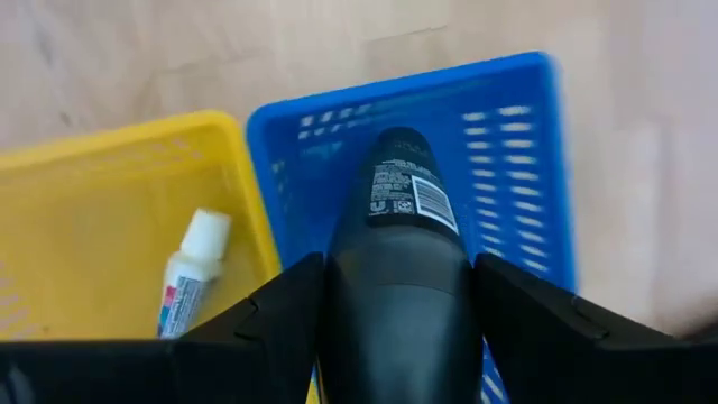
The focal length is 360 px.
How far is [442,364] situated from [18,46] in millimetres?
186

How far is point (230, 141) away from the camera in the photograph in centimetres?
16.4

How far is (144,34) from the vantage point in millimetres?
150

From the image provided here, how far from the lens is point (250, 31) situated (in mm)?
162

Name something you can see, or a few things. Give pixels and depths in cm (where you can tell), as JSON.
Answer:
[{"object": "whitish tube", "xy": [192, 275], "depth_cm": 15.2}, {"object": "blue tray", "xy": [516, 146]}, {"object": "dark grey roll-on bottle", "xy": [395, 242], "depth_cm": 9.5}]

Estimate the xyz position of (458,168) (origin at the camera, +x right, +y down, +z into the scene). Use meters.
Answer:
(0.051, -0.018, 0.196)

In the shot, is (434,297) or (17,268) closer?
(434,297)

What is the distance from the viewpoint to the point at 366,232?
10.0 cm

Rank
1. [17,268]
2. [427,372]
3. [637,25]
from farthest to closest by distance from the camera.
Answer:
[637,25]
[17,268]
[427,372]

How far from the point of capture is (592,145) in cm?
22.8

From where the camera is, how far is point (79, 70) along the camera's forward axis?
146 mm

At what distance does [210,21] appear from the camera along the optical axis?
6.15 inches

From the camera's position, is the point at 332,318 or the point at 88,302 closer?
the point at 332,318

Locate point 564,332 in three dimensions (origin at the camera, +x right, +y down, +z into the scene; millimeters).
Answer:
(36, 23, 65)

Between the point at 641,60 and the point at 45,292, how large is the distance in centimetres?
34.2

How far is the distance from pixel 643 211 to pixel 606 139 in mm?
63

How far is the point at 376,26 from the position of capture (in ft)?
0.581

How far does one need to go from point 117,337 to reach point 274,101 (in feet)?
0.422
